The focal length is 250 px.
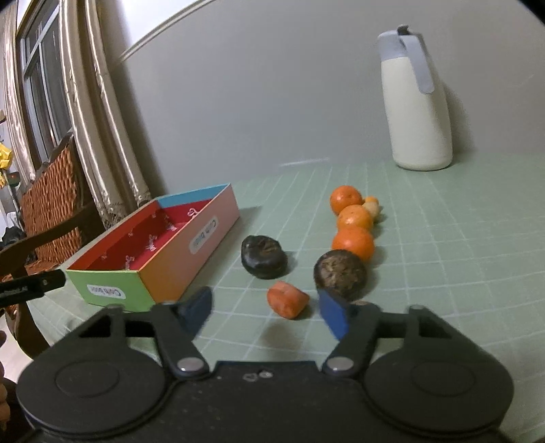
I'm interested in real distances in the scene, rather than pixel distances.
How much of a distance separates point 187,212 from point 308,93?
39.5 cm

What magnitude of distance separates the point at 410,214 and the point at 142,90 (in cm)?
87.2

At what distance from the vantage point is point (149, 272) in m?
0.22

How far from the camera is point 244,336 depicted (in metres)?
0.19

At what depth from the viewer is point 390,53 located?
1.096 ft

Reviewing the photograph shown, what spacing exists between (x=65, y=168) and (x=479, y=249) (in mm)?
1303

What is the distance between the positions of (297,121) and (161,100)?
1.510 ft

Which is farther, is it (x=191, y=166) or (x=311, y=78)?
(x=191, y=166)

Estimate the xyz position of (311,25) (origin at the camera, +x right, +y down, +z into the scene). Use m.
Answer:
(0.106, -0.487, 0.446)

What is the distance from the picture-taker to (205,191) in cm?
43.2

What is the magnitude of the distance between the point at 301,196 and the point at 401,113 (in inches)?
9.72

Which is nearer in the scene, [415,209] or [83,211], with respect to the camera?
[415,209]

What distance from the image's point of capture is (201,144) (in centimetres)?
72.0

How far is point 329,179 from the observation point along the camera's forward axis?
1.614ft

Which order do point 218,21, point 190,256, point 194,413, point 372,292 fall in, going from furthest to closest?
1. point 218,21
2. point 190,256
3. point 372,292
4. point 194,413

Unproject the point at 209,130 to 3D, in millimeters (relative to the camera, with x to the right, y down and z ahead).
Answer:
(-164, -296, 687)

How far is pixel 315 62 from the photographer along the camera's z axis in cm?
49.3

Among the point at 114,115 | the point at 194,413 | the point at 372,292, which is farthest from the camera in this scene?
the point at 114,115

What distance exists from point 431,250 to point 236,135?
1.926 feet

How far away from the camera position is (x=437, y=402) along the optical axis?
0.04 meters

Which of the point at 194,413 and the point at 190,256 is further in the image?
the point at 190,256

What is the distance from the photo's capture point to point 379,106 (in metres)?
0.49

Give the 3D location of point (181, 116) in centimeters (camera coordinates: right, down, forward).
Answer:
(-26.3, -35.7, 69.9)
